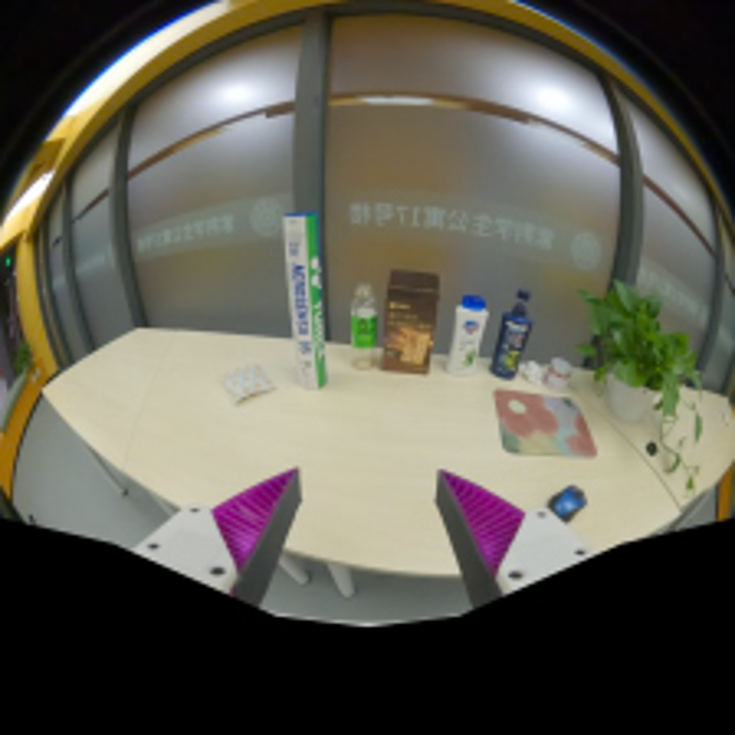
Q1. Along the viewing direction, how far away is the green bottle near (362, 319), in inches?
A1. 26.0 inches

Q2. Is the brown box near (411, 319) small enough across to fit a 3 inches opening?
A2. No

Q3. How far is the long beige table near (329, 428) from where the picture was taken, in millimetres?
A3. 565 millimetres

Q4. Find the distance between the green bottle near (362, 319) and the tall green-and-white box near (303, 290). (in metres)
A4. 0.177 metres

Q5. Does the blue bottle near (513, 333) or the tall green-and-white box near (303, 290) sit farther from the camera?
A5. The blue bottle

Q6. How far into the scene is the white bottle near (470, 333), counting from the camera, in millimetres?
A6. 646 millimetres

